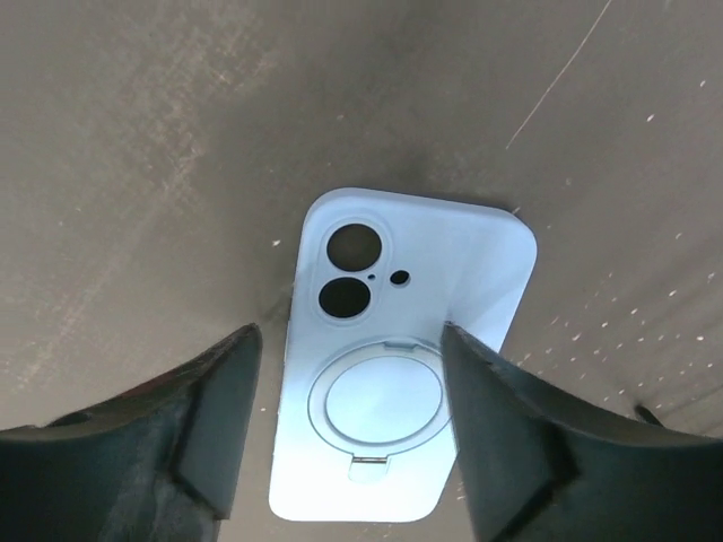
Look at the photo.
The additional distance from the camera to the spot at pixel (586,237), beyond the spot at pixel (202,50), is 4 cm.
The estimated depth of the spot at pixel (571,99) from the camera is 13 cm.
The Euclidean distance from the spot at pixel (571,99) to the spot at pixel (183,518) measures 14 cm.
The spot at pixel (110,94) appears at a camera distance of 12 cm.
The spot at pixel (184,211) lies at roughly 13 cm from the camera.
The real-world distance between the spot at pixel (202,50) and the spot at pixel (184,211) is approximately 5 cm.
